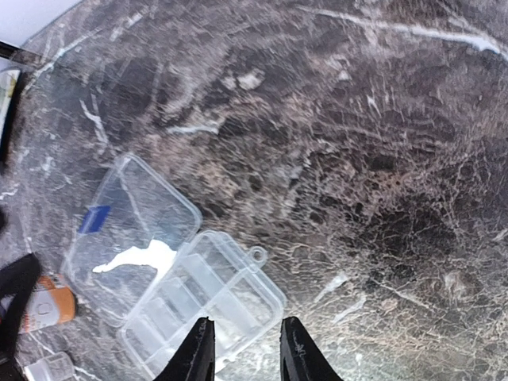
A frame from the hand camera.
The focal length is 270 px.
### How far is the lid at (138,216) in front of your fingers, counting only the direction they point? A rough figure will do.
10 cm.

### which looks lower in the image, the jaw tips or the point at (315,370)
The point at (315,370).

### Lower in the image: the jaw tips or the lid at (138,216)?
The jaw tips.

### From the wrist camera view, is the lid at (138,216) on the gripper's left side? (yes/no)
Yes.

